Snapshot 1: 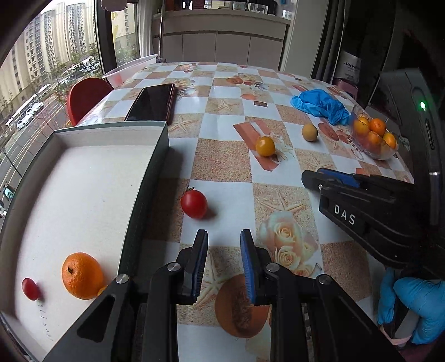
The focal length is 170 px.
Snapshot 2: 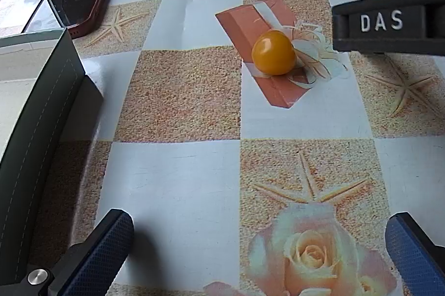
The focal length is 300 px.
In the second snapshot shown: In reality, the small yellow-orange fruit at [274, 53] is 2.2 cm wide.
